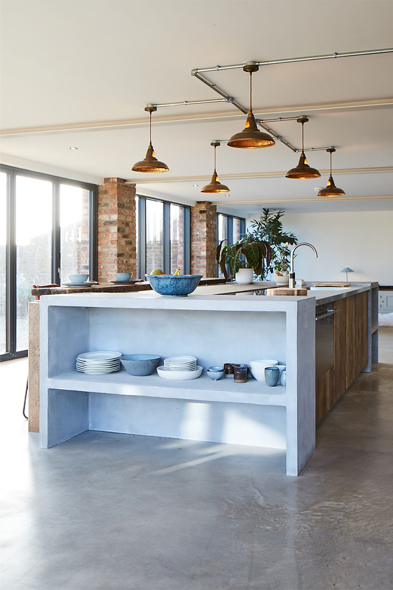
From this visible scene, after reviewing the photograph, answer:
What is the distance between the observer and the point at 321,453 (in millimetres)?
3057

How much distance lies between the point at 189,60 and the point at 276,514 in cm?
292

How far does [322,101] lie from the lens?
15.1 ft

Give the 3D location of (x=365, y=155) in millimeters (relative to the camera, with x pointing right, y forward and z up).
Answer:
(2120, 6898, 1753)

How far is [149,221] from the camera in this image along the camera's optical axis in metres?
10.2

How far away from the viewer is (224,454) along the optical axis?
3029 millimetres

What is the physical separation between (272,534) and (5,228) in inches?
221

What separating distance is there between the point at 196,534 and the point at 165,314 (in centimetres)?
153

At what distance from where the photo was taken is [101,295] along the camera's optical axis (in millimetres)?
3207

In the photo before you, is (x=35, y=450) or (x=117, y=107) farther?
(x=117, y=107)

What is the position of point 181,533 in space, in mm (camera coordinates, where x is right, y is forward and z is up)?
(-58, 2080, -900)

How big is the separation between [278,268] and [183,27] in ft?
32.5

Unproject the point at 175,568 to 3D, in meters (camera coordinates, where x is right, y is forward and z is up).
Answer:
(-0.07, 1.83, -0.91)

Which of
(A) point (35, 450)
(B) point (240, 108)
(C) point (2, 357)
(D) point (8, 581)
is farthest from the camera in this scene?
(C) point (2, 357)

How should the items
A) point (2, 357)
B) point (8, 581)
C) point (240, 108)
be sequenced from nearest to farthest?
1. point (8, 581)
2. point (240, 108)
3. point (2, 357)

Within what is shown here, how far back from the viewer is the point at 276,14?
306 cm

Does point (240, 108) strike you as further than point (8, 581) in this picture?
Yes

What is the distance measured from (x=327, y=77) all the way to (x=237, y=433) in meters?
2.64

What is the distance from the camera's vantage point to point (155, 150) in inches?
259

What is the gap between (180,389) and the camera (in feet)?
9.34

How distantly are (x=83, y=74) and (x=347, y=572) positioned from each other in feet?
11.9

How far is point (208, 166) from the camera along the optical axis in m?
7.73

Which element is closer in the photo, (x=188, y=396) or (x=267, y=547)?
(x=267, y=547)
